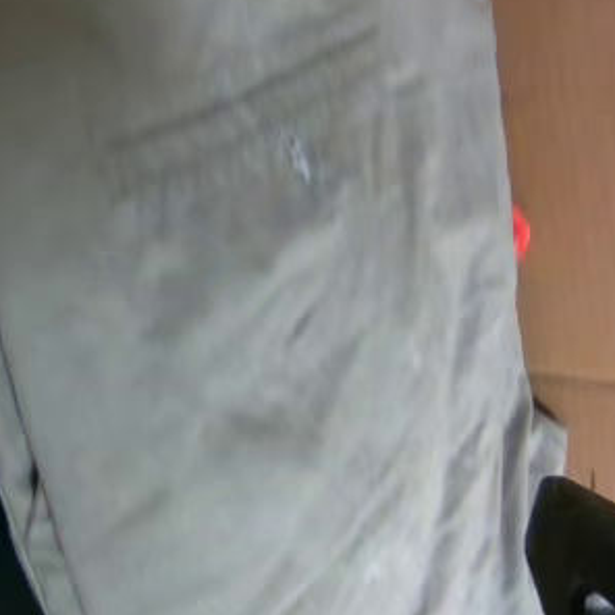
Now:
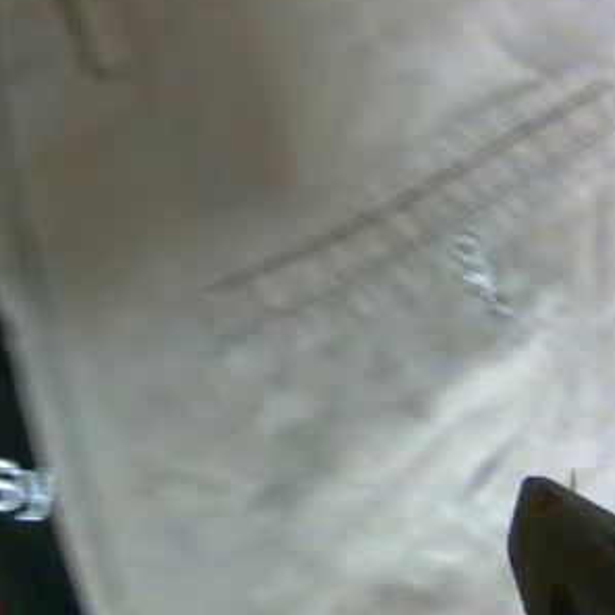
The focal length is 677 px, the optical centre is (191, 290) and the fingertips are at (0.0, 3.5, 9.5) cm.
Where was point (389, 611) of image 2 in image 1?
[240, 434]
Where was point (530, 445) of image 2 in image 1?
[332, 305]
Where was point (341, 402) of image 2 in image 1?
[206, 255]
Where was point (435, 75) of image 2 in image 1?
out of view
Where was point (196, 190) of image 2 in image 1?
[91, 56]
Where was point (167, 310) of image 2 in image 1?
[72, 161]
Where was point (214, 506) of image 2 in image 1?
[111, 339]
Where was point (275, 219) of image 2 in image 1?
[154, 93]
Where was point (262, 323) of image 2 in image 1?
[144, 183]
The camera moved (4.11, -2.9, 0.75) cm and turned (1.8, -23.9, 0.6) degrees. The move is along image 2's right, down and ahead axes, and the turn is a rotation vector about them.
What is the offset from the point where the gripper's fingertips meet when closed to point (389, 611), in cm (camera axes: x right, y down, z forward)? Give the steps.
Match in image 1: (240, 434)
Lens distortion: small
Corrected for the turn = (240, 434) rotated by (-1.8, 23.9, -0.6) degrees = (555, 475)
Shift in x = 555 − 389 = 166 px
Pixels from centre = 555 − 191 = 364 px
Depth = (focal length × move right − pixels from centre × move ahead) ÷ shift = (677 × 4.11 − 364 × 0.75) ÷ 166 = (2782.47 − 273) ÷ 166 = 2509.47 ÷ 166 = 15.1 cm
Right of the camera ≈ 4.5 cm
Down from the camera ≈ 7.3 cm
Offset = (right, down, depth) − fingertips = (4.5, 7.3, 15.1) − (0.0, 3.5, 9.5) = (4.5, 3.8, 5.6) cm
Between the fingers? no
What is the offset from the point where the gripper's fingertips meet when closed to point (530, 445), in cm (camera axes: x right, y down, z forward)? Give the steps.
Match in image 1: (332, 305)
Lens distortion: small
Corrected for the turn = (332, 305) rotated by (-1.8, 23.9, -0.6) degrees = (678, 328)
Shift in x = 678 − 530 = 148 px
Pixels from centre = 678 − 191 = 487 px
Depth = (focal length × move right − pixels from centre × move ahead) ÷ shift = (677 × 4.11 − 487 × 0.75) ÷ 148 = (2782.47 − 365.25) ÷ 148 = 2417.22 ÷ 148 = 16.3 cm
Right of the camera = (x − centre x) × depth ÷ focal length = (530 − 191) × 16.3 ÷ 677 = 8.2 cm
Down from the camera = (y − centre y) × depth ÷ focal length = (445 − 290) × 16.3 ÷ 677 = 3.7 cm
Offset = (right, down, depth) − fingertips = (8.2, 3.7, 16.3) − (0.0, 3.5, 9.5) = (8.2, 0.2, 6.8) cm
Between the fingers? no
